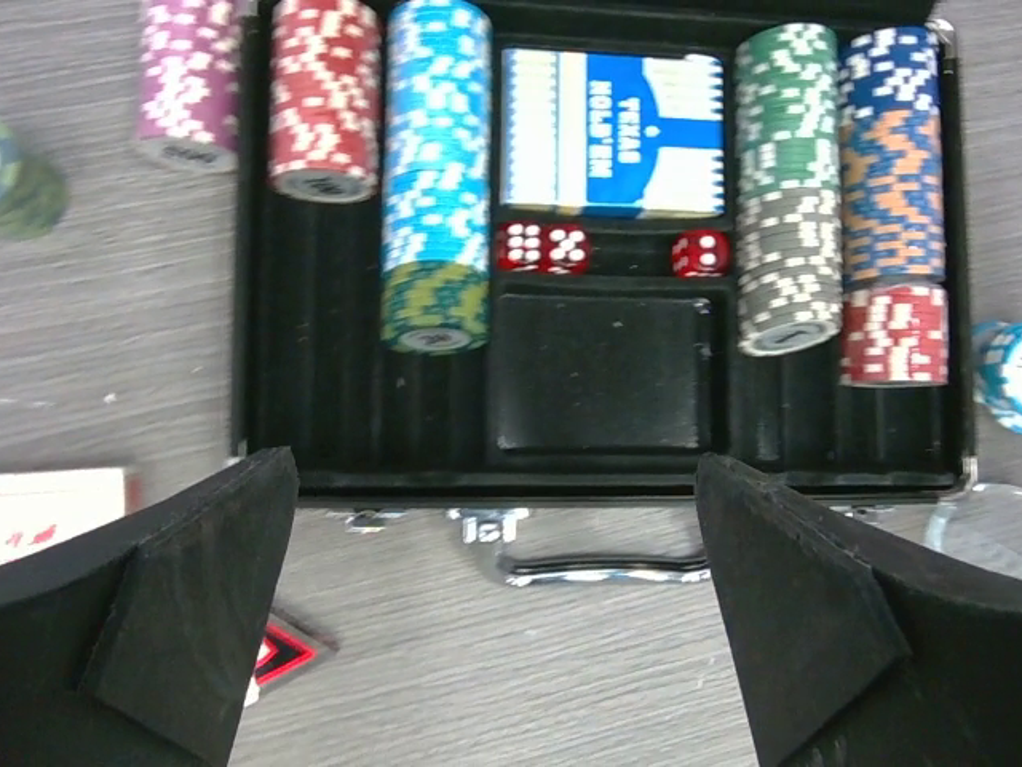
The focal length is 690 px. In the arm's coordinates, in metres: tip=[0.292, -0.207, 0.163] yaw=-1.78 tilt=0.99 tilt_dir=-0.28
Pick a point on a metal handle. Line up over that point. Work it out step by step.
Metal handle: pixel (484, 523)
Spot straight below the gripper: (464, 468)
Error right in the image ~ 0.008 m
Error up in the image ~ -0.021 m
Image right, in the arm's axes = (cos(yaw), sin(yaw)) = (cos(-1.78), sin(-1.78)) = (-0.208, -0.978)
Image up, in the arm's axes = (-sin(yaw), cos(yaw)) = (0.978, -0.208)
Move = error right * image right + error up * image up = 0.008 * (-0.208, -0.978) + (-0.021) * (0.978, -0.208) = (-0.022, -0.003) m
Target = tip + move = (0.292, -0.207) + (-0.022, -0.003) = (0.270, -0.210) m
Length of the move = sqrt((-0.022)**2 + (-0.003)**2) = 0.022 m
Lined up before the move (within 0.02 m)? 0.022 >= 0.02, so no
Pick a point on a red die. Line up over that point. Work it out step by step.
Red die: pixel (701, 254)
Spot straight below the gripper: (464, 468)
Error right in the image ~ 0.097 m
Error up in the image ~ 0.087 m
Image right, in the arm's axes = (cos(yaw), sin(yaw)) = (cos(-1.78), sin(-1.78)) = (-0.208, -0.978)
Image up, in the arm's axes = (-sin(yaw), cos(yaw)) = (0.978, -0.208)
Move = error right * image right + error up * image up = 0.097 * (-0.208, -0.978) + 0.087 * (0.978, -0.208) = (0.065, -0.113) m
Target = tip + move = (0.292, -0.207) + (0.065, -0.113) = (0.357, -0.320) m
Length of the move = sqrt(0.065**2 + (-0.113)**2) = 0.130 m
Lined up before the move (within 0.02 m)? 0.130 >= 0.02, so no
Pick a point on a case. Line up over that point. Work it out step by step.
Case: pixel (569, 416)
Spot straight below the gripper: (464, 468)
Error right in the image ~ 0.046 m
Error up in the image ~ 0.022 m
Image right, in the arm's axes = (cos(yaw), sin(yaw)) = (cos(-1.78), sin(-1.78)) = (-0.208, -0.978)
Image up, in the arm's axes = (-sin(yaw), cos(yaw)) = (0.978, -0.208)
Move = error right * image right + error up * image up = 0.046 * (-0.208, -0.978) + 0.022 * (0.978, -0.208) = (0.012, -0.050) m
Target = tip + move = (0.292, -0.207) + (0.012, -0.050) = (0.304, -0.257) m
Length of the move = sqrt(0.012**2 + (-0.050)**2) = 0.051 m
Lined up before the move (within 0.02 m)? 0.051 >= 0.02, so no
